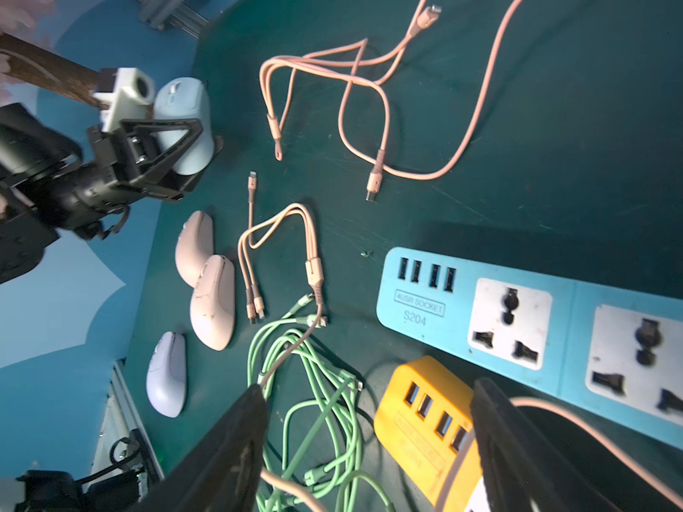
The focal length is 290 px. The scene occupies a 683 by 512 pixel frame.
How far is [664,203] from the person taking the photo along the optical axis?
124 mm

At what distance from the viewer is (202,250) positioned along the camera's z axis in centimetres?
43.1

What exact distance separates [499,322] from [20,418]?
88.8cm

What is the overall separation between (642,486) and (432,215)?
16.2 cm

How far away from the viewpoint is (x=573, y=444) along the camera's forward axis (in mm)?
139

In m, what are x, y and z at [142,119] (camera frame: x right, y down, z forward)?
(-0.200, -0.130, 0.300)

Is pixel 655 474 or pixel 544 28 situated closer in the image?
pixel 655 474

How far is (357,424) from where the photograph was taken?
218 millimetres

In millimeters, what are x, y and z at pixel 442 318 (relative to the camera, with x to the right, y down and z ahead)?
(58, 33, 161)

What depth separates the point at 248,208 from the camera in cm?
38.8

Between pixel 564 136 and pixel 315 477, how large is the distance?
0.29 m

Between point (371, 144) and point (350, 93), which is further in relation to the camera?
point (350, 93)

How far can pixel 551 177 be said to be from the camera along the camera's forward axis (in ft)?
0.51

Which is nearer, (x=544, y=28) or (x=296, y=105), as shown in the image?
(x=544, y=28)

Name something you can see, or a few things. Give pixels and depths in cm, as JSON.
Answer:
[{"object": "blue power strip", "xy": [573, 337], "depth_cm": 12.0}, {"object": "orange power strip", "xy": [426, 416], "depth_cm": 16.2}]

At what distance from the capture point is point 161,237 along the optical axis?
2.005 feet

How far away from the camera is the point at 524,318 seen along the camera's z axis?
133 mm

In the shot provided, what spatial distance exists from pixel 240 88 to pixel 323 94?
0.707 feet
